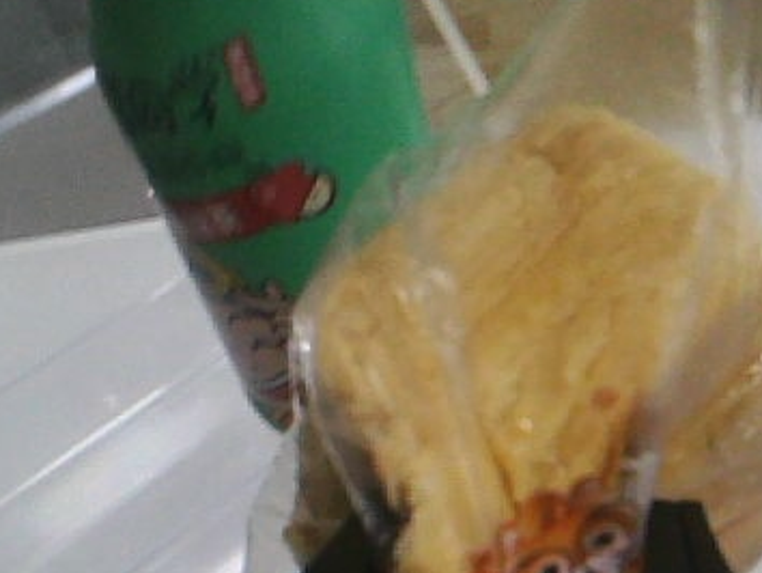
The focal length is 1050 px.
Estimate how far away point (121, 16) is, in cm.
20.0
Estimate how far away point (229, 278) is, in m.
0.241
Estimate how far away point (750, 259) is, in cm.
12.7
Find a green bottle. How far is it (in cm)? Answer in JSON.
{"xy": [255, 52], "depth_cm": 20.0}
